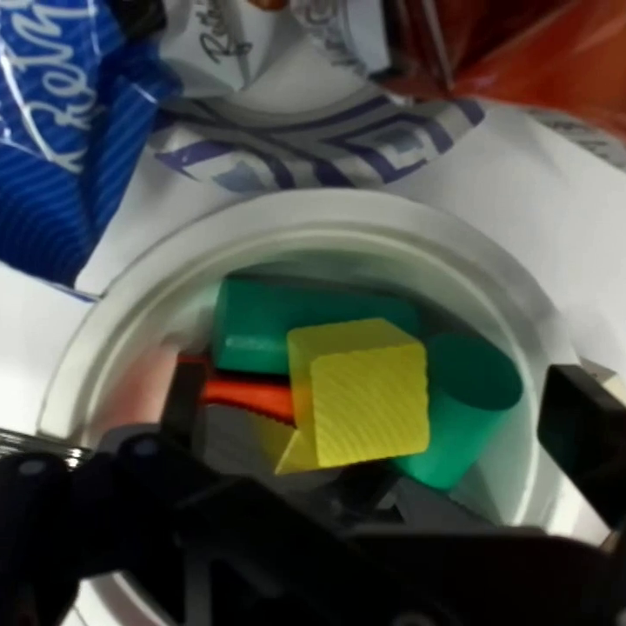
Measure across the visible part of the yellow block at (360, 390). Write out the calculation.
Actual size: about 3.9 cm
Edges: (353, 321), (368, 460)
Size in the image = sqrt((368 - 353)^2 + (460 - 321)^2) = 140 px
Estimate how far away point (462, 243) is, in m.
0.17
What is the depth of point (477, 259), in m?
0.17
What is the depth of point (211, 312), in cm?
20.6
